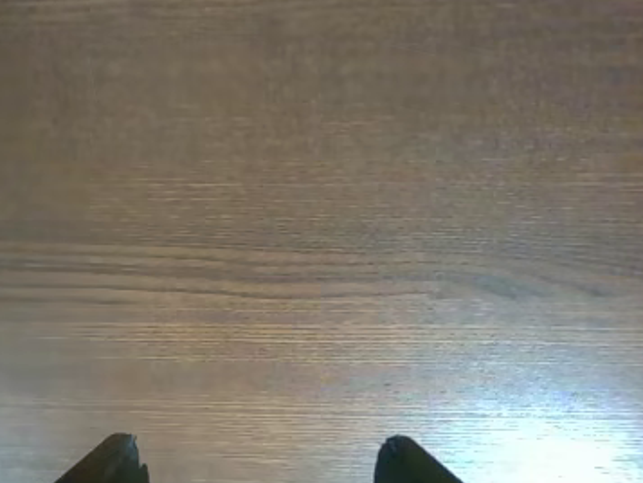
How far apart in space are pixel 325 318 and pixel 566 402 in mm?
156

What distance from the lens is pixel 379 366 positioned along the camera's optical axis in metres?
0.36

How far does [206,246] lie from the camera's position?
0.35 m

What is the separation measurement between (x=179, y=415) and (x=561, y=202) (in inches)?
10.46

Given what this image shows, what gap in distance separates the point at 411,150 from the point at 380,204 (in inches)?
1.45

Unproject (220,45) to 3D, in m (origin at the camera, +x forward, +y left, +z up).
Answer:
(0.348, 0.061, 0.117)

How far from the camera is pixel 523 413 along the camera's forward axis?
37.0cm

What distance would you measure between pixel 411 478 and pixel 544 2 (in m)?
0.35

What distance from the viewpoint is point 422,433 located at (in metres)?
0.37

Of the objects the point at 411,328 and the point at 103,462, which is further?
the point at 411,328

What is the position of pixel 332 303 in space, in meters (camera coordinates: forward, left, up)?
(0.359, -0.006, -0.038)

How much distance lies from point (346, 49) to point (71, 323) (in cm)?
23.8

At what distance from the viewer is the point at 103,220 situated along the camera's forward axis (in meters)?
0.35

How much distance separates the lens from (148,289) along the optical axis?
35.2 centimetres

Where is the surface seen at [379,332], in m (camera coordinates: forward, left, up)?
(0.362, -0.034, -0.056)

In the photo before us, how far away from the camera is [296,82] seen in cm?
35.2

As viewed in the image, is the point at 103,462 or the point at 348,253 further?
the point at 348,253

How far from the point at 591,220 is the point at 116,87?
297mm

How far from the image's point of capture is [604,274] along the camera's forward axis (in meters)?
0.37

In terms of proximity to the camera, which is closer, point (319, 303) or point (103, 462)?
point (103, 462)

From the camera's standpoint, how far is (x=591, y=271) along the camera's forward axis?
368 millimetres
